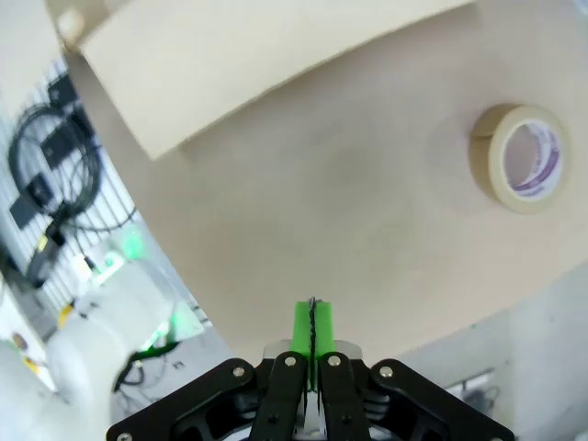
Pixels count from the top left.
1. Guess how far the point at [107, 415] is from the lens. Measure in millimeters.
The camera is 348 millimeters from the point at [107, 415].
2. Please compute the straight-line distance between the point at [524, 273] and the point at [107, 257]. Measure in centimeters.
Approximately 65.6 centimeters.
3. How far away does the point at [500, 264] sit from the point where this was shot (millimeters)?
351 millimeters from the camera.
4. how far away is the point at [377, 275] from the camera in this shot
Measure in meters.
About 0.368 meters from the camera.
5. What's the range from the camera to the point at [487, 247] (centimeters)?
I'd estimate 34.5 centimeters.
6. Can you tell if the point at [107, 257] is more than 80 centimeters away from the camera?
no
